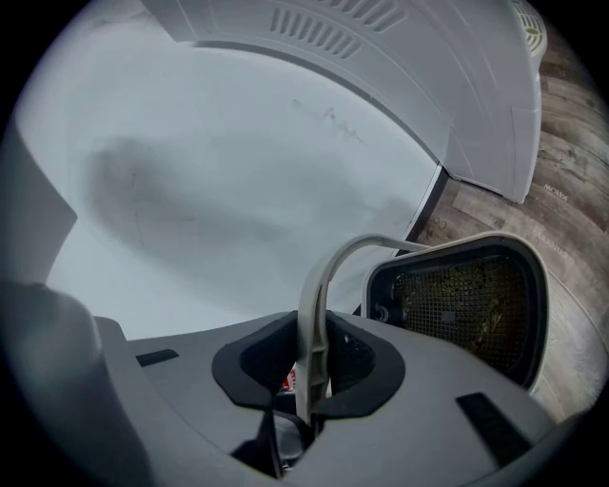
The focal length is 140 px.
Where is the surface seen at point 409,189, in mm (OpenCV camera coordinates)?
(300, -157, 365)

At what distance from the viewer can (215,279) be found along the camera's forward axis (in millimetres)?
335

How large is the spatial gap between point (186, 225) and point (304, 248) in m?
0.278

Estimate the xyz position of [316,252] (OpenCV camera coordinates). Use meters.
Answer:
(0.021, 0.027, 0.385)

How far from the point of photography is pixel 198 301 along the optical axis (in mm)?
357

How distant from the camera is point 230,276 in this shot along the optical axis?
0.345 m

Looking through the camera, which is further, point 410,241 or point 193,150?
point 410,241

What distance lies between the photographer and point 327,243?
1.243 feet

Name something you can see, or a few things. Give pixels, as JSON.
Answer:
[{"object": "container", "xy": [465, 305]}]

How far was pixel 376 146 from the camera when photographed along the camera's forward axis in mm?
273

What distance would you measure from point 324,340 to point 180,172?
0.329 m

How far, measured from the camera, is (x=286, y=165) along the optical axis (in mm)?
251

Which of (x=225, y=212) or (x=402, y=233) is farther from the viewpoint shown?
(x=402, y=233)

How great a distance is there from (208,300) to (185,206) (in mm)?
283

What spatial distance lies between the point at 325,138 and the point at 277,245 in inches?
9.98

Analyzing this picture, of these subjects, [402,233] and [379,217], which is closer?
[379,217]

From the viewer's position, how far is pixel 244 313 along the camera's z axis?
17.16 inches

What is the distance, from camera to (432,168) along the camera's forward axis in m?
0.344
